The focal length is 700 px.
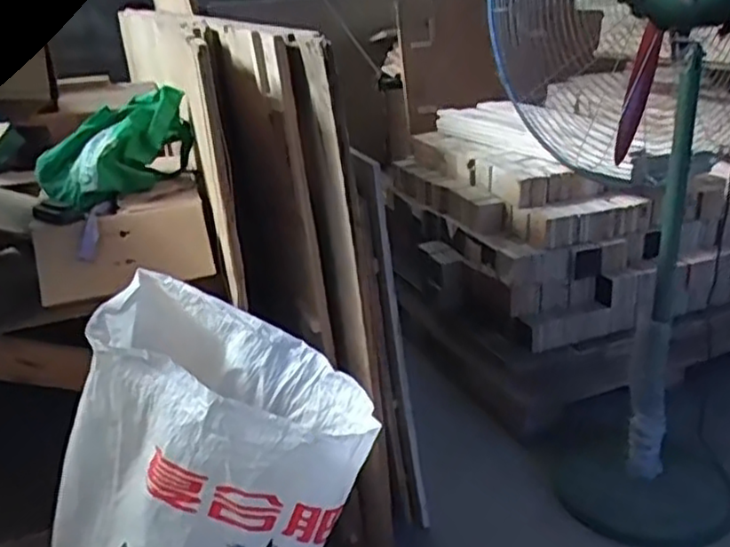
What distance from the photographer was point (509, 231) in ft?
6.363

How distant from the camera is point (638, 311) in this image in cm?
190.7

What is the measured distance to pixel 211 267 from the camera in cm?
121.4

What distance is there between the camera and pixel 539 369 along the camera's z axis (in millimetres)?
1874

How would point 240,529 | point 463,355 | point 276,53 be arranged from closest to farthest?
point 240,529 < point 276,53 < point 463,355

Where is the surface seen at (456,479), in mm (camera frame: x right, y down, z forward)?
(206, 465, 1577)

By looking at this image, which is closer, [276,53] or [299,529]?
[299,529]

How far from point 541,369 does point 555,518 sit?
1.386ft

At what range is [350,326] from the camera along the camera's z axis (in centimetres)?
116.8

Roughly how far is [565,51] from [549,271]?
0.676m

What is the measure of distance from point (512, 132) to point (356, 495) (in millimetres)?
1221

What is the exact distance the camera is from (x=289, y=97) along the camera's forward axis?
103.0cm

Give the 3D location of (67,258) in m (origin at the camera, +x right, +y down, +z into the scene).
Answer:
(-0.494, -0.024, 1.156)

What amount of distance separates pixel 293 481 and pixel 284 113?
1.756ft

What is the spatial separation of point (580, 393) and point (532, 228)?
1.524 ft

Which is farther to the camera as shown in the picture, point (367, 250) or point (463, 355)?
point (463, 355)

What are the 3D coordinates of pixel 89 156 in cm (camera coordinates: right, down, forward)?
(-48.4, -20.5, 122.4)

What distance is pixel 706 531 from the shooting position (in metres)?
1.564

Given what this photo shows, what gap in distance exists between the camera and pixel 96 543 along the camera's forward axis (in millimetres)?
1030

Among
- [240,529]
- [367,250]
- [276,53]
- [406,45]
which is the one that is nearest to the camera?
[240,529]

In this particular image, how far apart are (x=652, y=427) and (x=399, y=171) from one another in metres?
1.165

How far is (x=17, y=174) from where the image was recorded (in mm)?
1535

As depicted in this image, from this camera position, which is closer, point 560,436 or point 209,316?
point 209,316
